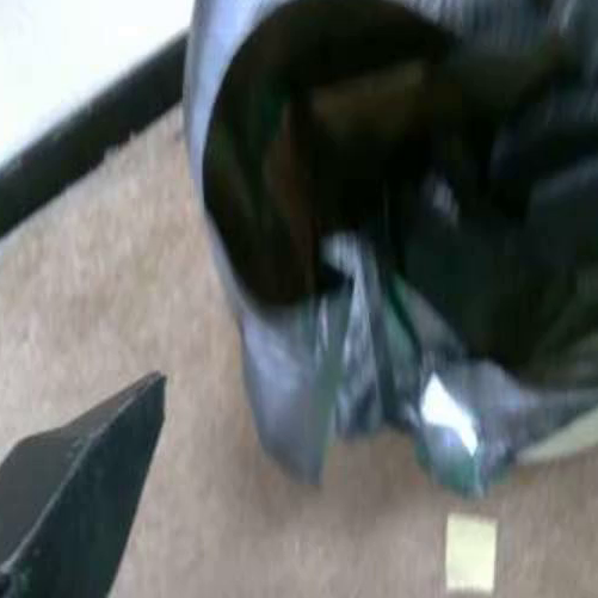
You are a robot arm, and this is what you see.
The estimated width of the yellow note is 0.037 meters.
